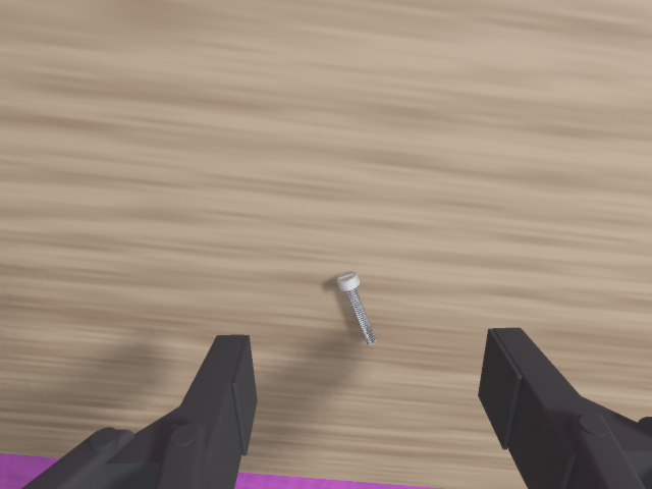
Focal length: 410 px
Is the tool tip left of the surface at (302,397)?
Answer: No
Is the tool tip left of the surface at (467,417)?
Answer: Yes
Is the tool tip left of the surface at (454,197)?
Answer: Yes
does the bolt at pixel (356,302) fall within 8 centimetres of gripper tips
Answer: Yes
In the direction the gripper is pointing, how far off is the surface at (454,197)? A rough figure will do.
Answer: Approximately 4 centimetres
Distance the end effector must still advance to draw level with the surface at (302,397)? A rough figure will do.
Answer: Approximately 4 centimetres
